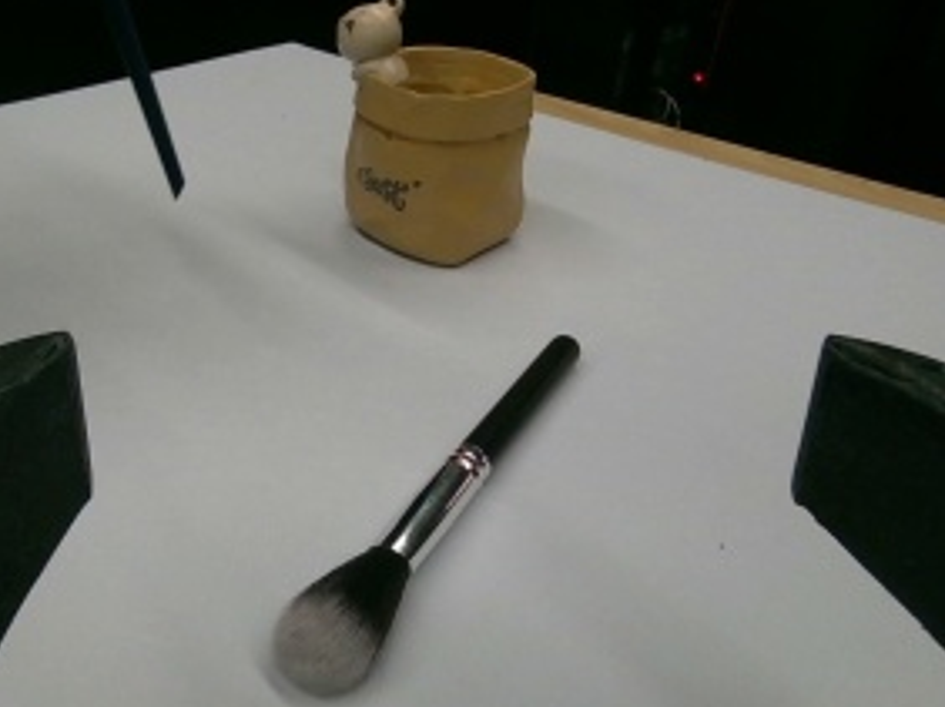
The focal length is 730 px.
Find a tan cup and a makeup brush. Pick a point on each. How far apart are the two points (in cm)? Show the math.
Tan cup: at (437, 145), depth ≈ 29.5 cm
Makeup brush: at (336, 618), depth ≈ 16.0 cm
Gap across the image ≈ 14.2 cm
Depth gap = 29.5 − 16.0 = 13.5 cm
Total distance = √(gap across the image² + depth gap²) = √(14.2² + 13.5²) = 19.6 cm
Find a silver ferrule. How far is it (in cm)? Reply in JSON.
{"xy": [427, 521], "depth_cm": 19.0}
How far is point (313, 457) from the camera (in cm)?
22.6
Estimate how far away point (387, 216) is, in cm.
32.3
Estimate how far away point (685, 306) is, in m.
0.298
